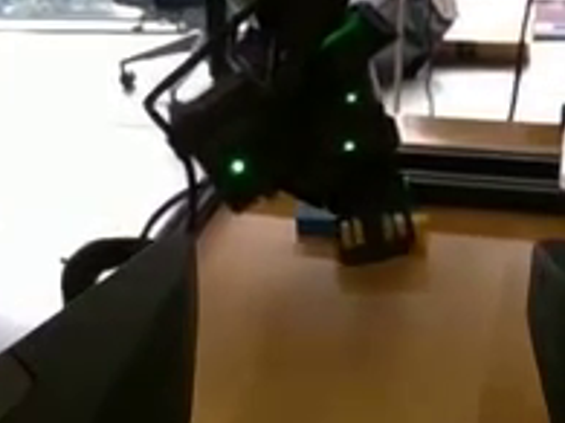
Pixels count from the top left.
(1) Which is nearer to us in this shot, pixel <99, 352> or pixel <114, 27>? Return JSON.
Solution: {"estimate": "pixel <99, 352>"}
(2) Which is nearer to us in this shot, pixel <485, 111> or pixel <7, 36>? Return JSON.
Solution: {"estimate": "pixel <485, 111>"}
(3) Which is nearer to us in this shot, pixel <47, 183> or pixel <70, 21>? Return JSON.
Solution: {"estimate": "pixel <47, 183>"}
